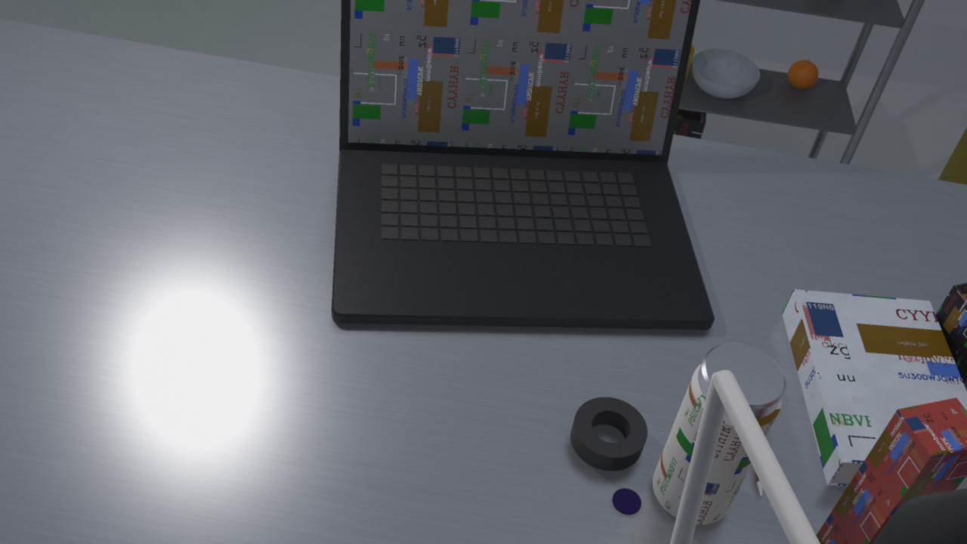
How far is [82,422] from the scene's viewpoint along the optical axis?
0.795 metres

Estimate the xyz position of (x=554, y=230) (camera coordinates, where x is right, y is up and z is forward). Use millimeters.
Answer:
(69, 40, 994)

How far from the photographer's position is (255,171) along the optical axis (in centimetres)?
102.8

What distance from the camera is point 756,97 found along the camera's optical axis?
221.2 centimetres

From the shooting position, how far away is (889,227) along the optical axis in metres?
1.072

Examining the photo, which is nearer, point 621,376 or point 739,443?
point 739,443

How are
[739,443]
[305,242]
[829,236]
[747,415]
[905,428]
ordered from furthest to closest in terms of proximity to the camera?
1. [829,236]
2. [305,242]
3. [739,443]
4. [905,428]
5. [747,415]

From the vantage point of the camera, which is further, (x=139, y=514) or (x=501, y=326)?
(x=501, y=326)

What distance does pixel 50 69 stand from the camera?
1.112m

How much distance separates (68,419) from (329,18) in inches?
83.09

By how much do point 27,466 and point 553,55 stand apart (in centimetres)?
60.5

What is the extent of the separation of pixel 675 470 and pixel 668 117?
439 millimetres

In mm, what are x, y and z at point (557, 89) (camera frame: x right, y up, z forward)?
(76, 186, 1034)

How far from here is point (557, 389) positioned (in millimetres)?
869

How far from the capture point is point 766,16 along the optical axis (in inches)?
118.27

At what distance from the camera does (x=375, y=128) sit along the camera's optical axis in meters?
1.038

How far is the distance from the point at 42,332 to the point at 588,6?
0.583 m
